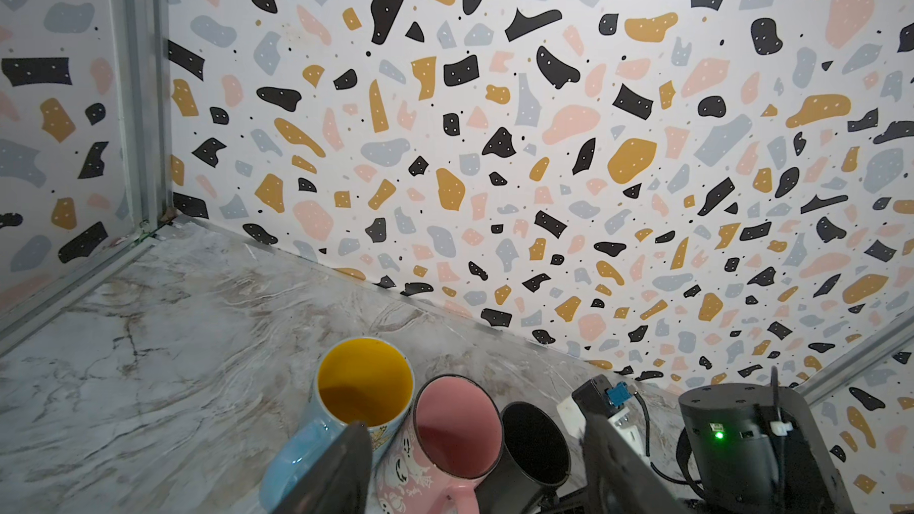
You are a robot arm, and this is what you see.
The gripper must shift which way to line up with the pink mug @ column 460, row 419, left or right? left
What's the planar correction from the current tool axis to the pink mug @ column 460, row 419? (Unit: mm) left: 16 millimetres, down: 211 millimetres
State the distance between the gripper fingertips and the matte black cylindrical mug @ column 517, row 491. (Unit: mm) 272 millimetres
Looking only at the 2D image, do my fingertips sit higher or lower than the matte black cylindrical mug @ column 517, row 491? higher
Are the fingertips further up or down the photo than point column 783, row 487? up
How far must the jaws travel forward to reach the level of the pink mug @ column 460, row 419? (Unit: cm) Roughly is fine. 17 centimetres
